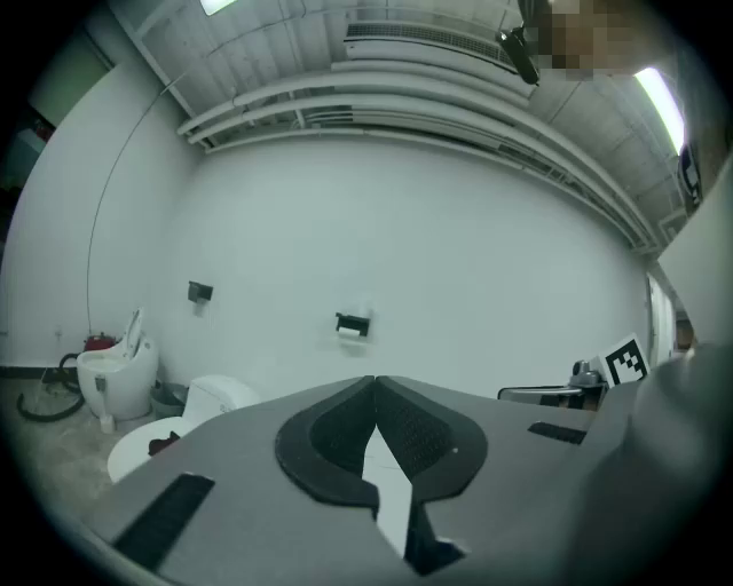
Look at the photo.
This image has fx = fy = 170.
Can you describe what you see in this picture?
A fisheye view past a dark gripper shows a bathroom-like area with plain white walls, white toilet-like fixtures on the left, a paper roll on a wall holder, and exposed pipes along the ceiling.

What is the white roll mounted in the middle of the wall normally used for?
It is normally used for wiping and cleaning oneself after using the toilet.

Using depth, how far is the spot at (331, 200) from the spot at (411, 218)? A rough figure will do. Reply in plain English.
Around 53 centimeters, point to point.

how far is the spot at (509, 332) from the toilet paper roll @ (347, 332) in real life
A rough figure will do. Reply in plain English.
I'd say 100 centimeters.

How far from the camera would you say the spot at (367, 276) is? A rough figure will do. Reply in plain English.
Approximately 98 centimeters.

